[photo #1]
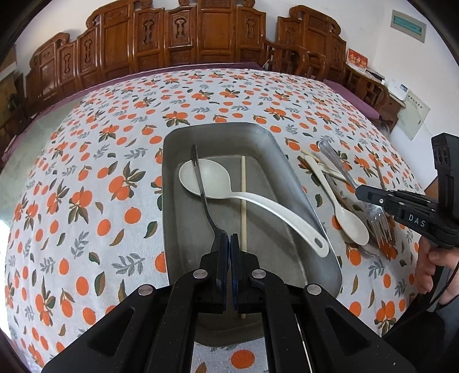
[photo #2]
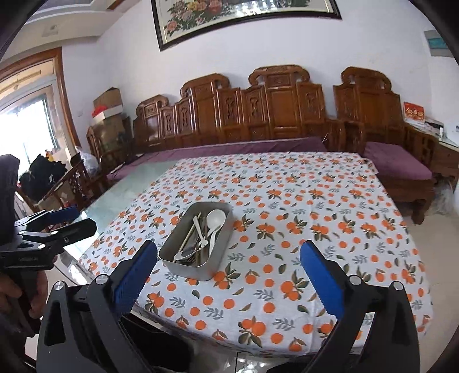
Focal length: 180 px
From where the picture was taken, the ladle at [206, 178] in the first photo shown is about 207 millimetres away.
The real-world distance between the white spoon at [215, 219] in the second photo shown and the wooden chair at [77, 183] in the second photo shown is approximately 1297 millimetres.
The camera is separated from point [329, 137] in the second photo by 1065 millimetres.
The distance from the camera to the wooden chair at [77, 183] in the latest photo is 1019 millimetres.
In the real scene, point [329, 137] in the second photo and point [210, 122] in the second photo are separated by 1048 millimetres, point to point.
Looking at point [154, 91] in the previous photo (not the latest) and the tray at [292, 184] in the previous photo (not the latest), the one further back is point [154, 91] in the previous photo (not the latest).
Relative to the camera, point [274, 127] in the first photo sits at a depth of 301 millimetres.
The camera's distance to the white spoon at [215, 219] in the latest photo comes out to 470 millimetres.
